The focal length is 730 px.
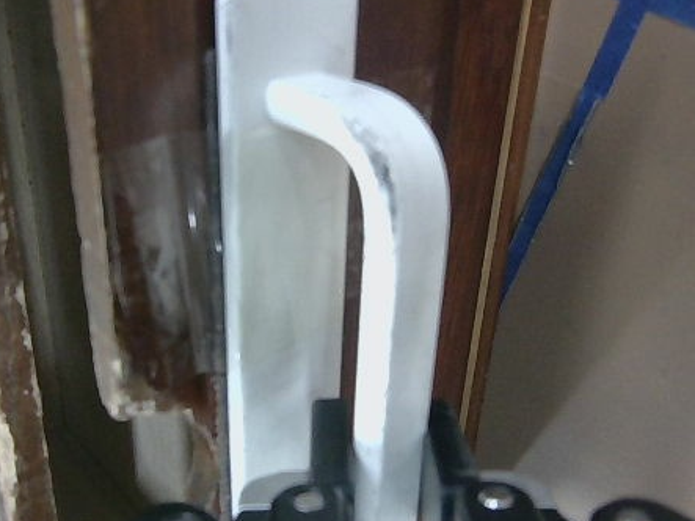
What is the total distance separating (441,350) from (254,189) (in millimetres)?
183

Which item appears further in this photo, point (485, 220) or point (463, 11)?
point (485, 220)

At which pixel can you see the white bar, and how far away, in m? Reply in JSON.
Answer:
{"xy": [397, 231], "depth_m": 0.113}

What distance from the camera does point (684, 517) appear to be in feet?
0.35

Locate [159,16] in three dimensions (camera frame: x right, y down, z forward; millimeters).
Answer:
(-29, -38, 112)

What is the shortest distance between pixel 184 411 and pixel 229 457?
0.053ft

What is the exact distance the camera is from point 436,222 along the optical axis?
118mm

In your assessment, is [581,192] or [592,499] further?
[592,499]

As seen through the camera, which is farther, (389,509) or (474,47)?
(474,47)

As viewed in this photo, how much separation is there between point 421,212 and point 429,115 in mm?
122

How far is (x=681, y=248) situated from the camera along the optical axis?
0.25 meters

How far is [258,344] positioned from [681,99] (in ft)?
0.56

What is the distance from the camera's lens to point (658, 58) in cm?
24.0

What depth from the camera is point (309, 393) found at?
0.517 ft

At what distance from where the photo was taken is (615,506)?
0.11m

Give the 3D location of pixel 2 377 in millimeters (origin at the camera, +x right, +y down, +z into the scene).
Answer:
(-76, 26, 161)

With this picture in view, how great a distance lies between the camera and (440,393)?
305 mm

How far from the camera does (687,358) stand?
0.856 feet
